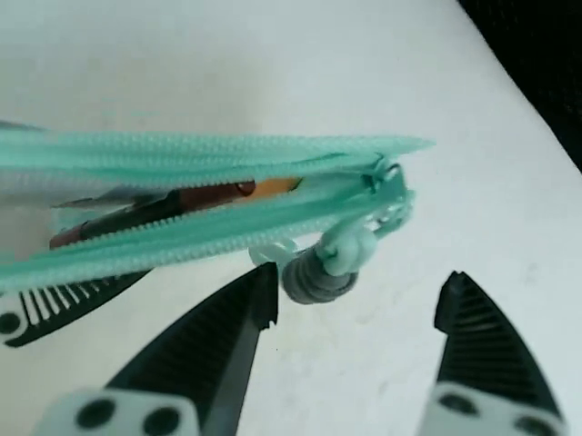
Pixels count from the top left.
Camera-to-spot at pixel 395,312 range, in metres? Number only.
0.325
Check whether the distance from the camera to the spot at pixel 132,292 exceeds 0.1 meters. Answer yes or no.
Yes
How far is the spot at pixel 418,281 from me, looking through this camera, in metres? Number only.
0.337
